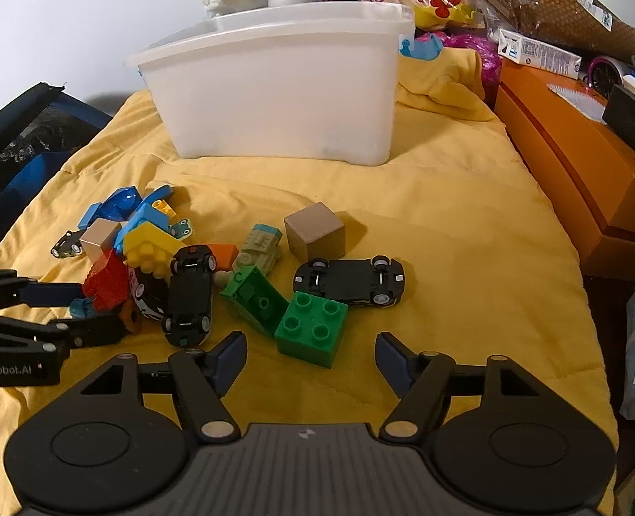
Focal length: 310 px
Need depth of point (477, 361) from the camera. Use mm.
147 millimeters

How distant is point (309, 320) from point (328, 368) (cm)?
2.7 centimeters

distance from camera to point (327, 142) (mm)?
270 millimeters

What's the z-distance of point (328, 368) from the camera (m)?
0.156 meters

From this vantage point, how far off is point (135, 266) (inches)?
6.9 inches

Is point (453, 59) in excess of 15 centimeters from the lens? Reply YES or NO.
YES

